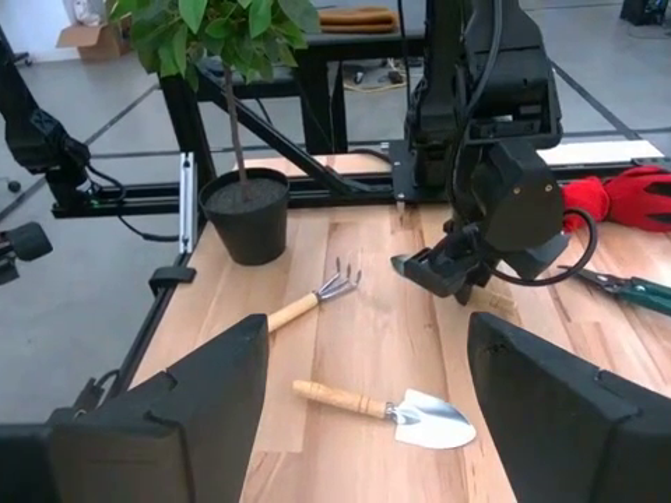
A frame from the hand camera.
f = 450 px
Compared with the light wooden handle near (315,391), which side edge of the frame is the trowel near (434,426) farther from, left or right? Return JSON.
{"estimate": "left"}
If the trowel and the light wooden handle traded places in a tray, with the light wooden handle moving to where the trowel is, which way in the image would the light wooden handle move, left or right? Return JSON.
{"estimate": "right"}
